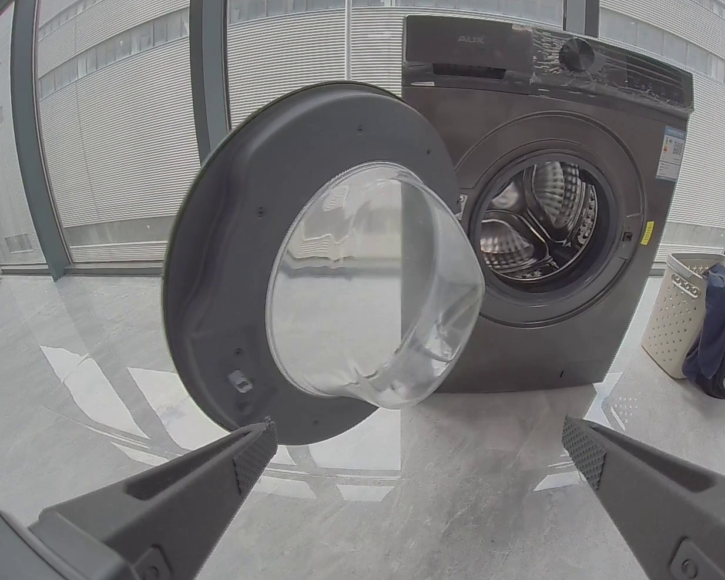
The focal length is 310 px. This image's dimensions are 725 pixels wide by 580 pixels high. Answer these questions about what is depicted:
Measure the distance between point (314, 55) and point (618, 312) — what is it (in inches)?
54.41

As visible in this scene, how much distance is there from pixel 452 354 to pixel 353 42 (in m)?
1.22

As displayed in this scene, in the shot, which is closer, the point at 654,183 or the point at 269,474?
the point at 654,183

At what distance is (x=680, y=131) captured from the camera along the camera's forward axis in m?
0.35

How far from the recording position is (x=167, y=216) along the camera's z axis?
4.763ft

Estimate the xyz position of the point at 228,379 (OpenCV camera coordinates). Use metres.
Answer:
(-0.124, 0.082, 0.270)

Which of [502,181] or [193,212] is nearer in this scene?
[193,212]

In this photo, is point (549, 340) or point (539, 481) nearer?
point (539, 481)

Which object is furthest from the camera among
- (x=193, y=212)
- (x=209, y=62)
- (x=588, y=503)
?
(x=209, y=62)

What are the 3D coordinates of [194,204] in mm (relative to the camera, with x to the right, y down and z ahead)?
(-133, -64, 223)

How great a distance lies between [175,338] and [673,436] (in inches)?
41.77

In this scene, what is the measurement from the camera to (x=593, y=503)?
0.46 metres

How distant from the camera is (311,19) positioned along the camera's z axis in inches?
37.87

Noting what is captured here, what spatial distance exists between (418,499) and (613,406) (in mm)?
596

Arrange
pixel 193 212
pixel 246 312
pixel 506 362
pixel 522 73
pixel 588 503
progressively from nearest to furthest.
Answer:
1. pixel 193 212
2. pixel 246 312
3. pixel 522 73
4. pixel 588 503
5. pixel 506 362

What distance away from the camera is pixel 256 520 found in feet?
1.75

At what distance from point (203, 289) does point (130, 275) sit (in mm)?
1801

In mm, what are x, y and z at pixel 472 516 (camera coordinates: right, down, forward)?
(200, 457, 503)

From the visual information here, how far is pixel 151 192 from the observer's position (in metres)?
1.39

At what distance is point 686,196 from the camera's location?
1.05 m

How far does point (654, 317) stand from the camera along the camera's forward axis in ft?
2.44

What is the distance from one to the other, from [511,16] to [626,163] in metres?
0.93

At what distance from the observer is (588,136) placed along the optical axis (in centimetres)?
41.7
